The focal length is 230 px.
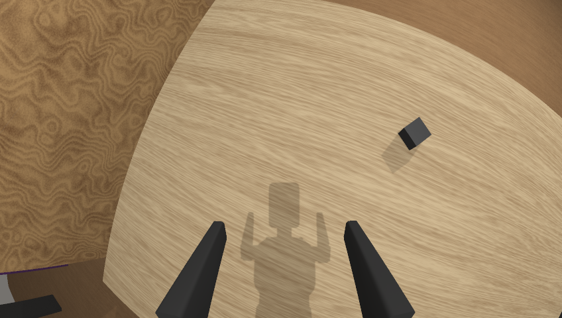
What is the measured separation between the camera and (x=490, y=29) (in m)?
0.823

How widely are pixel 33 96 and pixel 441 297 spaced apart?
68.2 cm

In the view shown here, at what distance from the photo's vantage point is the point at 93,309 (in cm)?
107.6

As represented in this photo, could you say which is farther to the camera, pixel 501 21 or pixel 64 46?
pixel 501 21

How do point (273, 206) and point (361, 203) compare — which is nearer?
point (361, 203)

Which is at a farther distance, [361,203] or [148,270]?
[148,270]

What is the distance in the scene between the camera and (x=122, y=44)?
33.2cm

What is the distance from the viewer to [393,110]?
291 millimetres

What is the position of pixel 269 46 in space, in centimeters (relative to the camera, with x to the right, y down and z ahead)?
(-1.9, -18.2, 34.5)

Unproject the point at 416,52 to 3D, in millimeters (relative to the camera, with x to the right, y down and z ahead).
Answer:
(213, -167, 295)

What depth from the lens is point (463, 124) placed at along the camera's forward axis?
0.265 m

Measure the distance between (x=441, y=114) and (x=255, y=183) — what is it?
0.287 metres

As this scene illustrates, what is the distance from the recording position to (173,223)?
1.089 ft

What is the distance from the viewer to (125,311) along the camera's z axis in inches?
39.92

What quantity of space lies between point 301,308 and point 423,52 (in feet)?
1.396

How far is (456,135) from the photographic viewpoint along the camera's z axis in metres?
0.266

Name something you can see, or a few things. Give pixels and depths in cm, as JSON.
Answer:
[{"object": "block", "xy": [414, 133], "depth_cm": 25.4}]

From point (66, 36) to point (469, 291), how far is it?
736 mm
